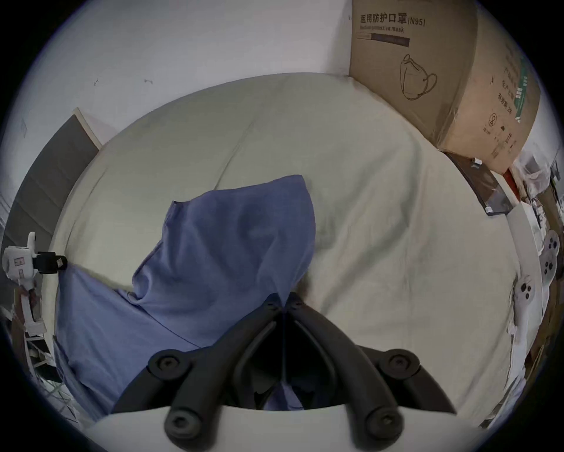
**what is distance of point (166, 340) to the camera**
105 mm

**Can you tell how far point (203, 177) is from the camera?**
201 mm

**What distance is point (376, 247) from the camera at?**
138 mm

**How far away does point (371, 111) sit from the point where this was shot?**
279 mm

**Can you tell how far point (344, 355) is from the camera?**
48 mm

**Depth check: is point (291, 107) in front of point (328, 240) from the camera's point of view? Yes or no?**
No

